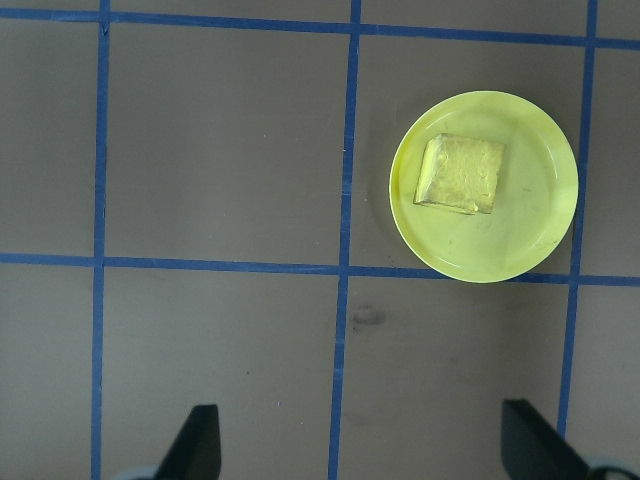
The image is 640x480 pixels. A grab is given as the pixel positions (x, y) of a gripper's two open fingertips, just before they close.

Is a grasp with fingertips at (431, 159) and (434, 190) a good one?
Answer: No

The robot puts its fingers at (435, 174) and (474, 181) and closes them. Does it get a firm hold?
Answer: No

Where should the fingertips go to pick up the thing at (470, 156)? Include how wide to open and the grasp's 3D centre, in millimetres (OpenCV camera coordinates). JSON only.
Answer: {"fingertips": [[429, 214], [483, 135]], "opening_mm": 88, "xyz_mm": [122, -60, 428]}

